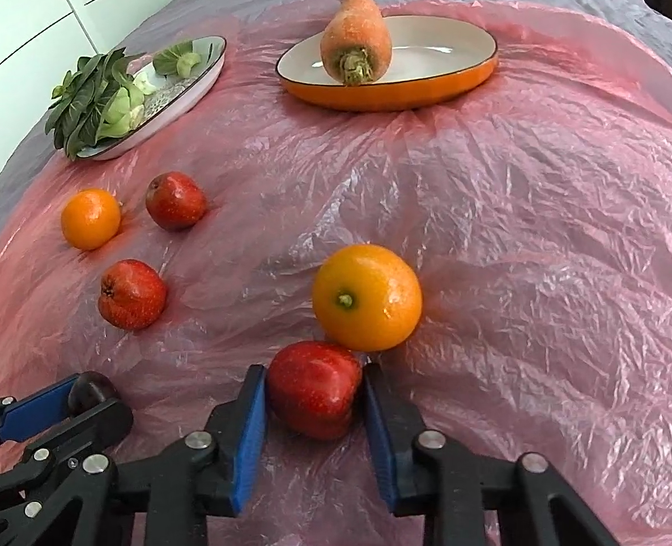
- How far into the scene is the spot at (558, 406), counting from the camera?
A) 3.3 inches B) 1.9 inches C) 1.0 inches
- A
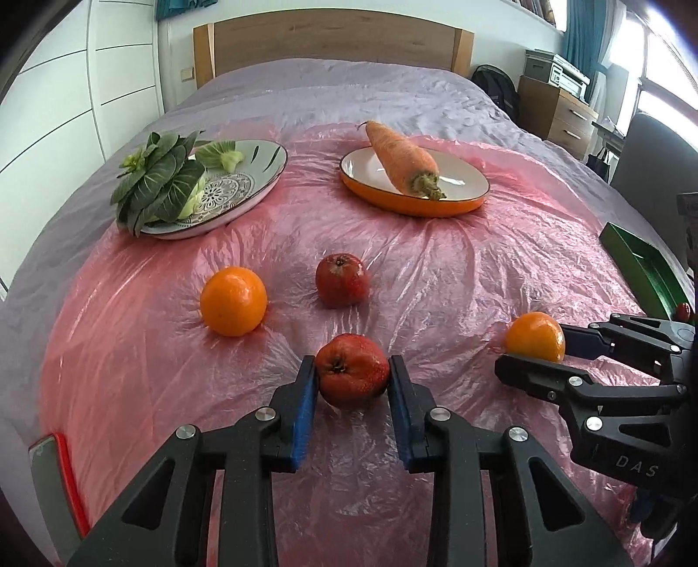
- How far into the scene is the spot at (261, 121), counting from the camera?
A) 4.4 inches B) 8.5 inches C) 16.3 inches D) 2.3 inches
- C
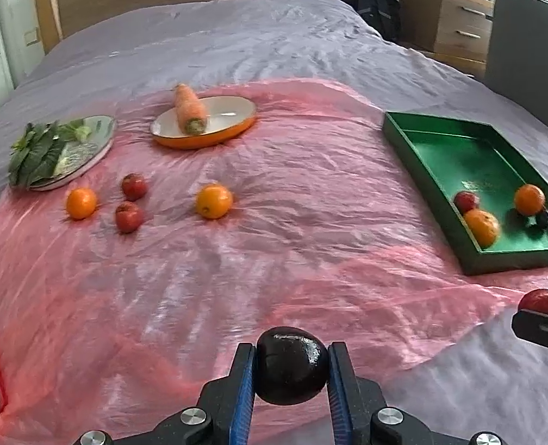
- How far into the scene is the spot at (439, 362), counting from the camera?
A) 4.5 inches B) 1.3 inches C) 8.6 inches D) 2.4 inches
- C
